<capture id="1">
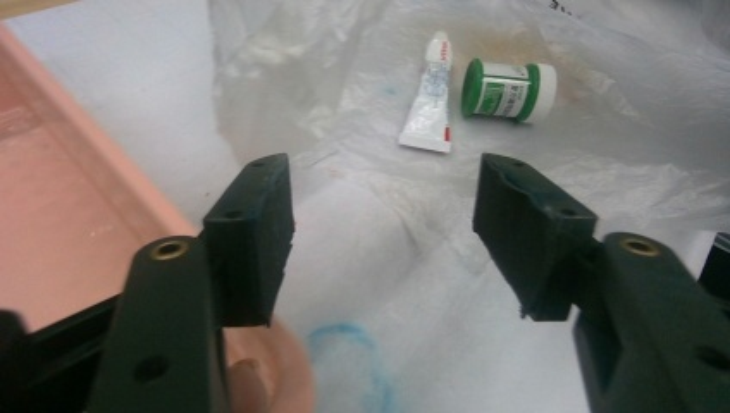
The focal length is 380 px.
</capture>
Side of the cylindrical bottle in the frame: right.
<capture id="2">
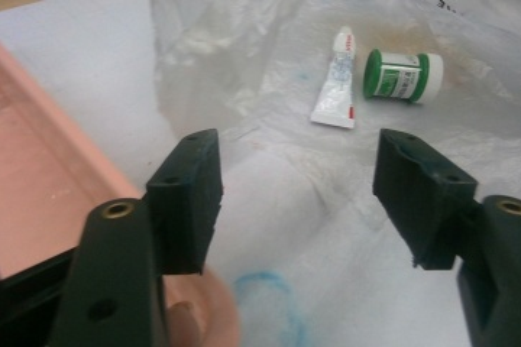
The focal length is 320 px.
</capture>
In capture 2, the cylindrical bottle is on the right.
